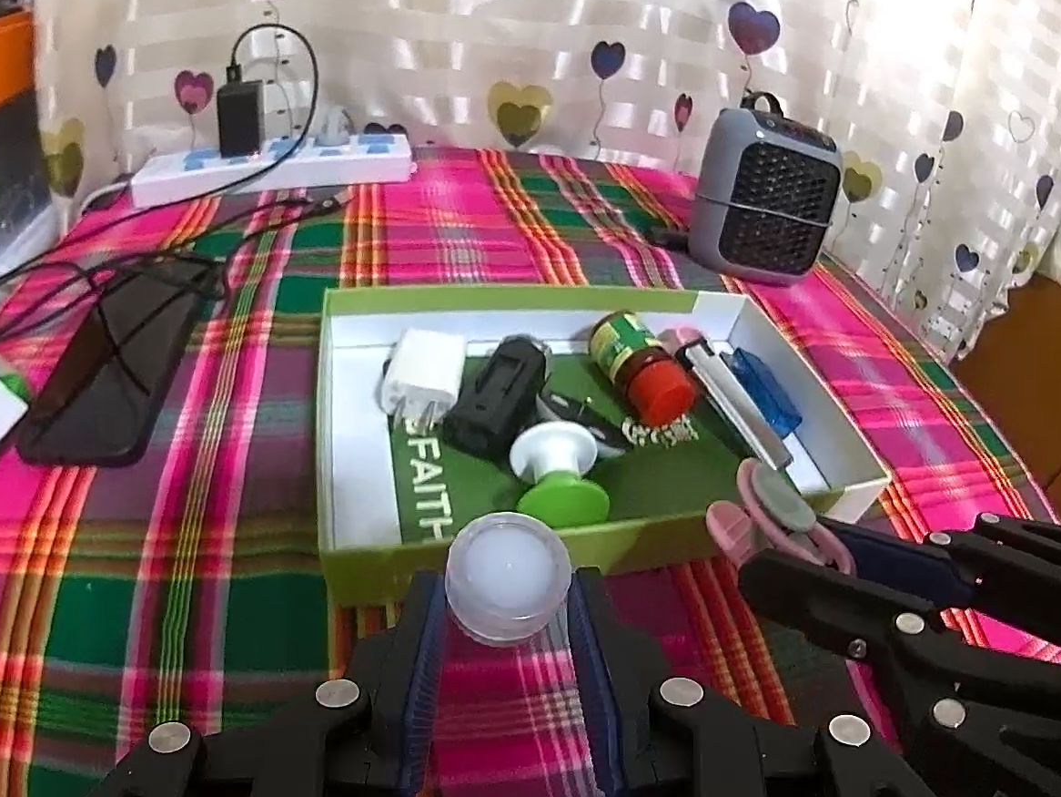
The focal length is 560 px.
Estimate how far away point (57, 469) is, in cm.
19.7
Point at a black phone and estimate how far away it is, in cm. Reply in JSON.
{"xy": [116, 369], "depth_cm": 23.2}
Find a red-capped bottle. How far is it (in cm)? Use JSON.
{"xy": [640, 364], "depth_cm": 25.0}
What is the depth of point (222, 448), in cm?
22.0
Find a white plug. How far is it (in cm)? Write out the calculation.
Pixel: (423, 371)
Opposite edges: (382, 376), (460, 388)
Span in pixels = √((460 - 382)² + (388 - 376)²) = 79 px
Real span ≈ 3.3 cm
Distance = focal length × real span / span in pixels = 560 × 3.3 / 79 = 23.4 cm
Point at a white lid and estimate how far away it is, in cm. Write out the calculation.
Pixel: (508, 580)
Opposite edges: (483, 516), (533, 637)
Span in pixels = √((533 - 483)² + (637 - 516)²) = 131 px
Real span ≈ 2.9 cm
Distance = focal length × real span / span in pixels = 560 × 2.9 / 131 = 12.4 cm
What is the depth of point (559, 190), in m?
0.477
